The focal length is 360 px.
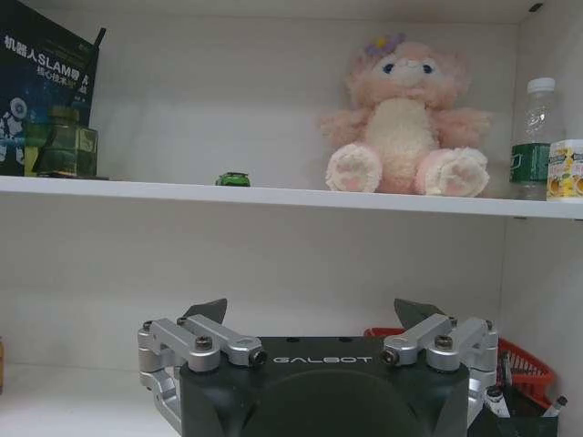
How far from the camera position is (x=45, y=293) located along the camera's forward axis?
0.679 metres

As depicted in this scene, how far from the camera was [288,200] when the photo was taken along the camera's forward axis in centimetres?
41.3

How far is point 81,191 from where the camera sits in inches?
16.74

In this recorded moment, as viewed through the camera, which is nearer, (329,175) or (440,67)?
(329,175)

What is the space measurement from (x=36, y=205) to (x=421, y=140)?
27.00 inches

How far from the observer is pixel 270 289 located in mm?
661

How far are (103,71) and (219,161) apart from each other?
0.270m

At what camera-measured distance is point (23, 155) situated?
53.7 cm

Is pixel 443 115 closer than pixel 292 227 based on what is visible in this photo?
Yes

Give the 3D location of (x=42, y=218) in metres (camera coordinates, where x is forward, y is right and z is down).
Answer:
(0.673, -0.469, -0.011)

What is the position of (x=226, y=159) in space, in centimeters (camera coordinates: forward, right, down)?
(65.4, -11.8, -11.6)

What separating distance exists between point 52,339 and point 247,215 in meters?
0.442

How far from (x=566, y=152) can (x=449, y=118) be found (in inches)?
5.96

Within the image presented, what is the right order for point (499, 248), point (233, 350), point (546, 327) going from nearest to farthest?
point (233, 350), point (546, 327), point (499, 248)

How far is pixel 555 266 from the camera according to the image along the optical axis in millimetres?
506

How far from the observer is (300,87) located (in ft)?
2.110

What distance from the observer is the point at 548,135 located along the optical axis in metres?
0.489

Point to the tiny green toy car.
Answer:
[233,180]
